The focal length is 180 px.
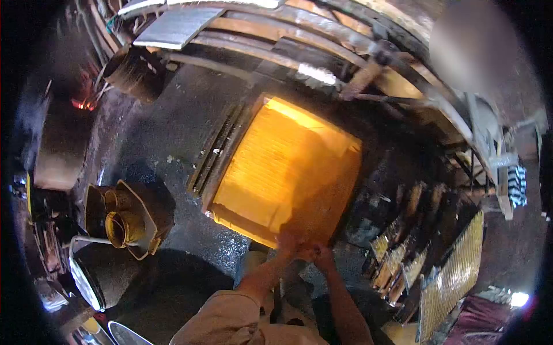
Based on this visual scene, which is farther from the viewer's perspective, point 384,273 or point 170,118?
point 170,118

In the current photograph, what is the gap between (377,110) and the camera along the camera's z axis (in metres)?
1.157

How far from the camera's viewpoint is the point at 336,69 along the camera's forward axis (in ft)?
3.436

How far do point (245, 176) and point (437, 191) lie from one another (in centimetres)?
82.0

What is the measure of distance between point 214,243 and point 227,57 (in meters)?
1.521

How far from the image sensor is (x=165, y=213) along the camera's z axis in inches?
45.94

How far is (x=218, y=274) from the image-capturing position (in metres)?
1.200

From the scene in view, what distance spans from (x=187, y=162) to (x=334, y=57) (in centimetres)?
134.5

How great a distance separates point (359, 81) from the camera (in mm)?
620

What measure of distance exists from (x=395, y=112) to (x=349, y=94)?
0.667 metres

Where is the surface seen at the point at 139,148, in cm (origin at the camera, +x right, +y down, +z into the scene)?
(-127.2, -22.8, 118.5)

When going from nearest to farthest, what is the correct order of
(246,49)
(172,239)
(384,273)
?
(384,273) < (246,49) < (172,239)

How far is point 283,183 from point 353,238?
85.3 centimetres

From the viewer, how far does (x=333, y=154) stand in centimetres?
72.5

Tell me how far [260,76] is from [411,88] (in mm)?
1145

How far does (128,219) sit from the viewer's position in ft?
2.628

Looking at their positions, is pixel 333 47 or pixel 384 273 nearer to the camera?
pixel 384 273

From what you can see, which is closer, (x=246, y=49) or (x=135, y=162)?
(x=246, y=49)

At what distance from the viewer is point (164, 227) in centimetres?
115.2

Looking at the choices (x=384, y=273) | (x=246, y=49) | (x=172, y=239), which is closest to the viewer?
(x=384, y=273)

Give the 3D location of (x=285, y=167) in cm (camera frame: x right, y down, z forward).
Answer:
(0.9, -2.8, 72.4)

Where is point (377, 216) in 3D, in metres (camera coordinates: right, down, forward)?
(0.762, 0.340, 1.256)

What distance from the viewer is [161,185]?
3.878 feet
